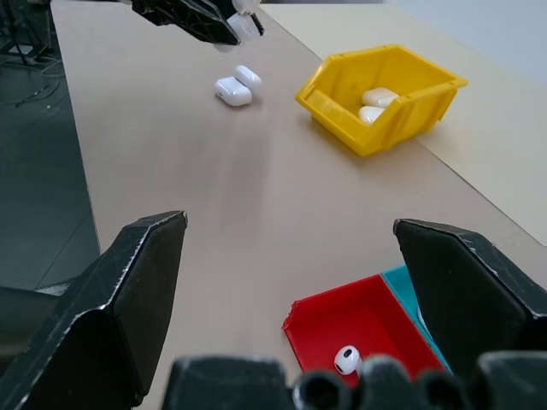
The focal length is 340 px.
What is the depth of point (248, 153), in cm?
35.8
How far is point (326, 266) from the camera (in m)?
0.273
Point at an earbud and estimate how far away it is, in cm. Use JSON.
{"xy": [348, 358], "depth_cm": 21.6}
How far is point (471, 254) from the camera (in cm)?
6.8
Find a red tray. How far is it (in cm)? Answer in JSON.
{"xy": [360, 313], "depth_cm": 24.6}
